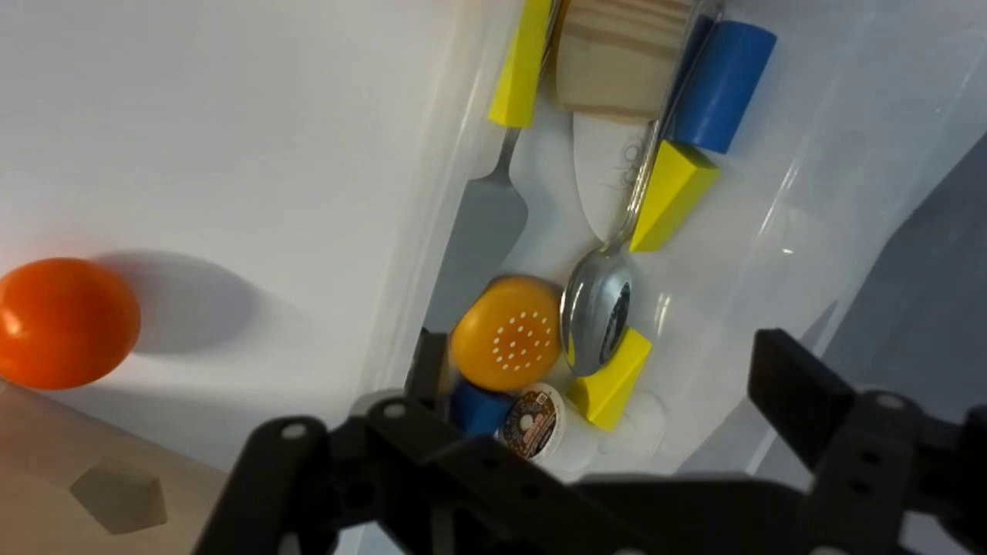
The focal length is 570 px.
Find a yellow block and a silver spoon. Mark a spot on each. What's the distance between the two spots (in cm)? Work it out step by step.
Yellow block: at (613, 378), depth ≈ 36.8 cm
Silver spoon: at (597, 308), depth ≈ 34.4 cm
Offset in the image plane ≈ 4.8 cm
Depth offset = 36.8 − 34.4 = 2.4 cm
Straight-line distance = √(offset in the image plane² + depth offset²) = √(4.8² + 2.4²) = 5.4 cm
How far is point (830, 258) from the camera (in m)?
0.431
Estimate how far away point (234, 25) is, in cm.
23.4
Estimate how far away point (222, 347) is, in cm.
28.9
